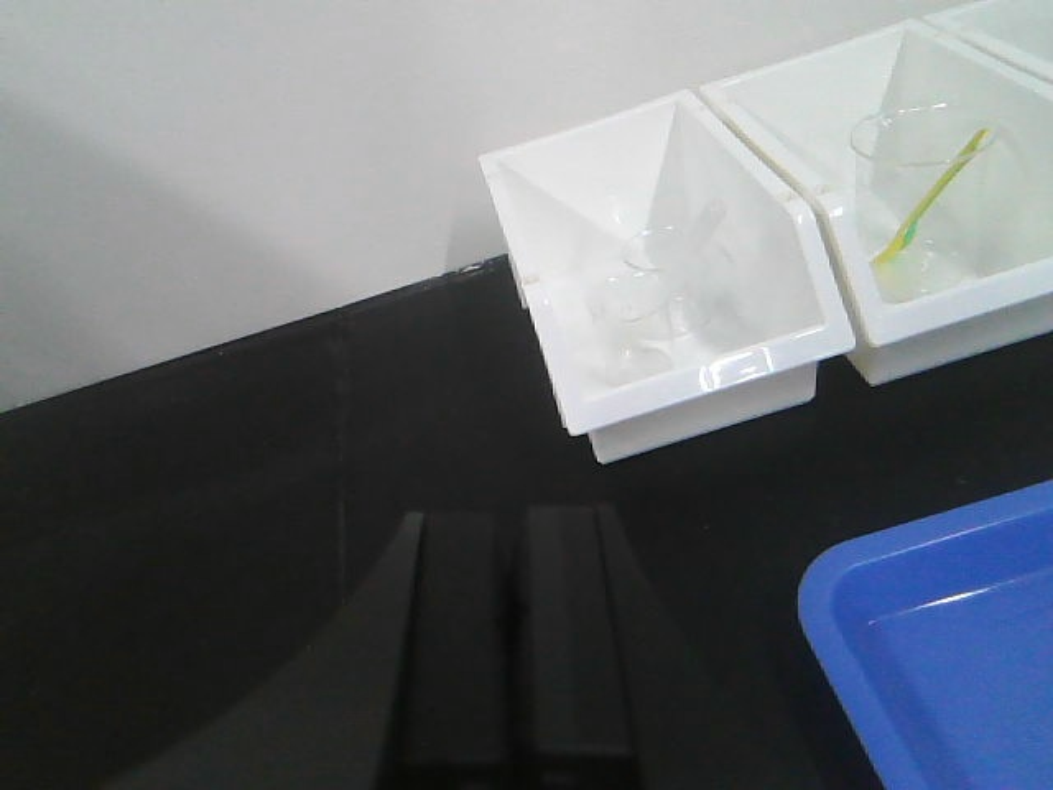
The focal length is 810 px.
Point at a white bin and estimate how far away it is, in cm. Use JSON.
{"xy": [579, 193], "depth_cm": 59.4}
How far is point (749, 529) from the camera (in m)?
0.417
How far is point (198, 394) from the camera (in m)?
0.659
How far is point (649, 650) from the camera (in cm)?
8.3
